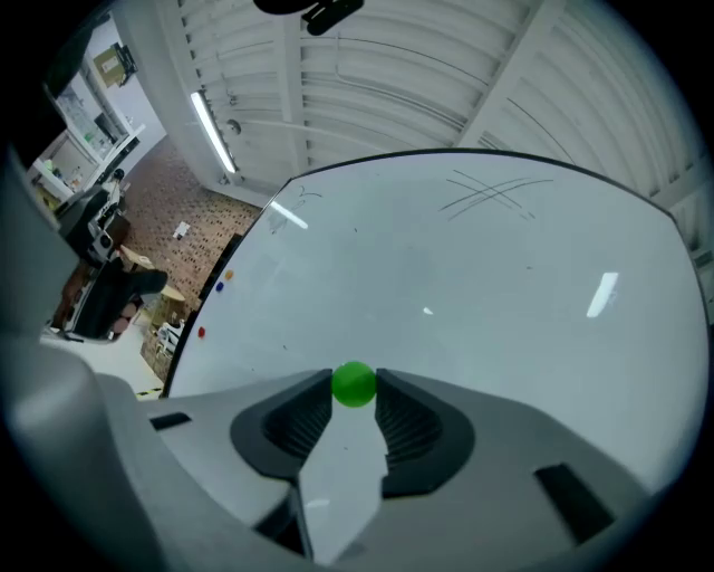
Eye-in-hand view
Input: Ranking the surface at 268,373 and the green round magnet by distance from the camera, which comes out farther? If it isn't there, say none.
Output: It would be the surface at 268,373.
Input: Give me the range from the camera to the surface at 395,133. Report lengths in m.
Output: 1.130 m from the camera.
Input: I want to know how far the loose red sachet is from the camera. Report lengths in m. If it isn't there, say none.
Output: none
